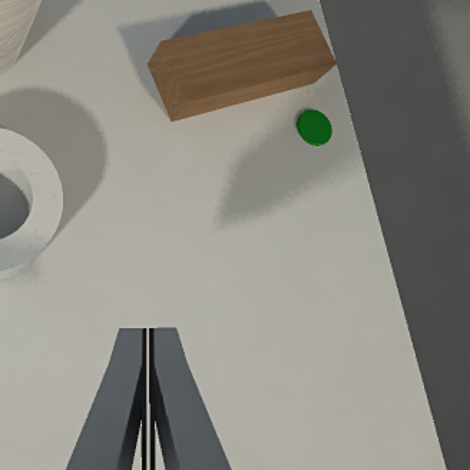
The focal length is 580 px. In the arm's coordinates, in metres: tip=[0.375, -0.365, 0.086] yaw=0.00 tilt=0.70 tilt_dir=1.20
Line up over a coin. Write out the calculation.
Coin: pixel (314, 128)
Where the gripper would land if it went straight down: (107, 359)
Error right in the image ≈ 0.100 m
Error up in the image ≈ 0.107 m
Image right, in the arm's axes = (cos(yaw), sin(yaw)) = (cos(0.00), sin(0.00)) = (1.000, 0.000)
Image up, in the arm's axes = (-sin(yaw), cos(yaw)) = (0.000, 1.000)
Move = error right × image right + error up × image up = 0.100 × (1.000, 0.000) + 0.107 × (0.000, 1.000) = (0.100, 0.107) m
New position = tip + move = (0.375, -0.365) + (0.100, 0.107) = (0.475, -0.258) m
Length of the move = √(0.100² + 0.107²) = 0.146 m
Lined up to begin with (within 0.02 m)? 0.146 ≥ 0.02, so no
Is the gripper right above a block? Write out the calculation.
Block: pixel (238, 63)
Where the gripper would land if it went straight down: (107, 359)
Error right in the image ≈ 0.052 m
Error up in the image ≈ 0.124 m
Image right, in the arm's axes = (cos(yaw), sin(yaw)) = (cos(0.00), sin(0.00)) = (1.000, 0.000)
Image up, in the arm's axes = (-sin(yaw), cos(yaw)) = (0.000, 1.000)
Move = error right × image right + error up × image up = 0.052 × (1.000, 0.000) + 0.124 × (0.000, 1.000) = (0.052, 0.124) m
New position = tip + move = (0.375, -0.365) + (0.052, 0.124) = (0.427, -0.241) m
Length of the move = √(0.052² + 0.124²) = 0.134 m
Lined up (within 0.02 m)? 0.134 ≥ 0.02, so no
